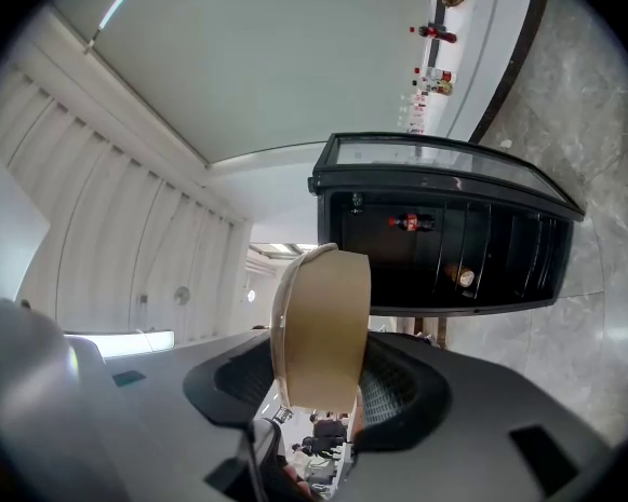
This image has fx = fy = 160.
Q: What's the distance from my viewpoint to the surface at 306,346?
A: 0.080 m
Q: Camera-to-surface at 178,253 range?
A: 1.840 m
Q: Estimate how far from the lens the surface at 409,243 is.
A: 0.706 m
